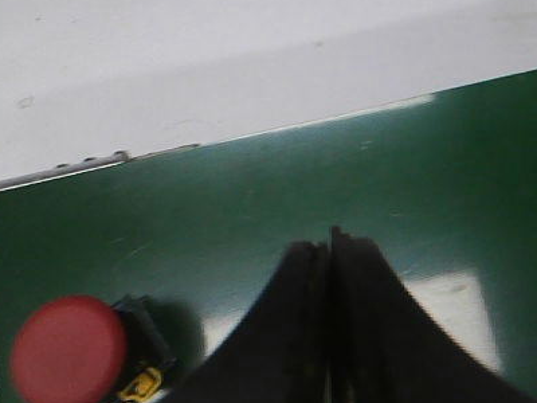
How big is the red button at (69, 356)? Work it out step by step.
True span ≈ 3.7 cm
Endpoints: (30, 317), (106, 393)
Apparent span = √((106 − 30)² + (393 − 317)²) = 107 px
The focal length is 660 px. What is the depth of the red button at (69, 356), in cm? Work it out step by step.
Distance = focal length × true span ÷ apparent span = 660 × 3.7 ÷ 107 = 22.8 cm
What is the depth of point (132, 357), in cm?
24.6
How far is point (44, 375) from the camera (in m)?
0.22
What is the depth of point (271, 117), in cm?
38.8
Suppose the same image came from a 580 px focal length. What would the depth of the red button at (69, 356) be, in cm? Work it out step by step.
Distance = focal length × true span ÷ apparent span = 580 × 3.7 ÷ 107 = 20.1 cm
